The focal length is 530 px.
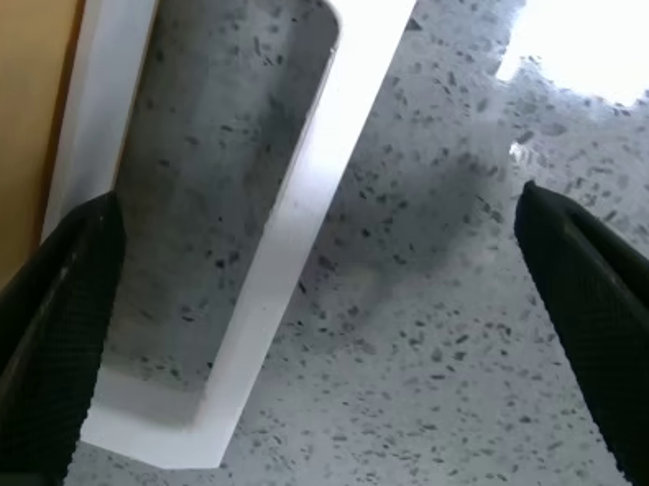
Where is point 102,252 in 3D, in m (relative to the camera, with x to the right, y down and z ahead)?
(-0.044, 0.002, 0.102)

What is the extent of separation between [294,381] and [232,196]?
68 mm

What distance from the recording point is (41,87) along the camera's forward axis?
0.108 m

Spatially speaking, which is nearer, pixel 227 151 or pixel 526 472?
pixel 227 151

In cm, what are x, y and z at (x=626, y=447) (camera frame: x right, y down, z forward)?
(4.8, 3.3, 9.0)

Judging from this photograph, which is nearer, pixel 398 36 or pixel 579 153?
pixel 398 36

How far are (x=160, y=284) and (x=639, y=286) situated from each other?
130 millimetres

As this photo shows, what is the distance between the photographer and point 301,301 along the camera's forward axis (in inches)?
6.62

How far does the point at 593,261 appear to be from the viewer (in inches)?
3.70

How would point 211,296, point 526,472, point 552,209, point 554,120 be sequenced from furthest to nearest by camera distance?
point 526,472 → point 211,296 → point 554,120 → point 552,209

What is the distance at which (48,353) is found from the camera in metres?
0.077

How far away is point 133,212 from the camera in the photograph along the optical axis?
6.25 inches

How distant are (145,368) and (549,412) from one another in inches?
5.35

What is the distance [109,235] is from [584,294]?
3.58 inches

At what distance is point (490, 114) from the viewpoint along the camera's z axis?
14.2cm

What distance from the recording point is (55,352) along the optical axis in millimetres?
79

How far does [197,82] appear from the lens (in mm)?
142

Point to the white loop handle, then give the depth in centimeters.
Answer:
(253,312), 14.3 centimeters
